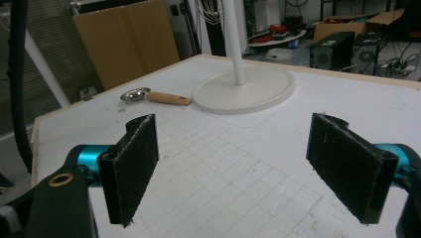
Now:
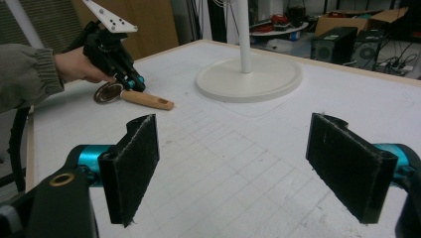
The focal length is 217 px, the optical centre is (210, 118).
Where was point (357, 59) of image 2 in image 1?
[357, 63]
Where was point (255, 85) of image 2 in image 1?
[249, 96]
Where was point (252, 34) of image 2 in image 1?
[251, 45]
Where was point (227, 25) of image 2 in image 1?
[226, 38]
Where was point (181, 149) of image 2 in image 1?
[177, 163]
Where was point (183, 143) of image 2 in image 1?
[179, 157]
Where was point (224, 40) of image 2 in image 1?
[224, 53]
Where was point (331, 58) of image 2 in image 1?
[330, 63]
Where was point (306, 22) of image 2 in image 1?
[304, 30]
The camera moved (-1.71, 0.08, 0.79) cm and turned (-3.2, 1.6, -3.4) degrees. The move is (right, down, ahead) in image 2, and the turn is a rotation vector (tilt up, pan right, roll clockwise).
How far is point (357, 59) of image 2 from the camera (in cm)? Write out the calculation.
Match in image 1: (357, 63)
Lens distortion: small
With the camera's turn undone = (357, 63) rotated by (3.2, -1.6, 3.4) degrees = (354, 60)
Disparity in x = 354 - 357 = -3 px, too small to triangulate
Depth ≈ 144.7 cm
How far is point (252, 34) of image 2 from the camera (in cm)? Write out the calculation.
Match in image 1: (251, 45)
Lens distortion: small
With the camera's turn undone = (251, 45) rotated by (3.2, -1.6, 3.4) degrees = (250, 34)
Disparity in x = 250 - 252 = -2 px, too small to triangulate
Depth ≈ 275.7 cm
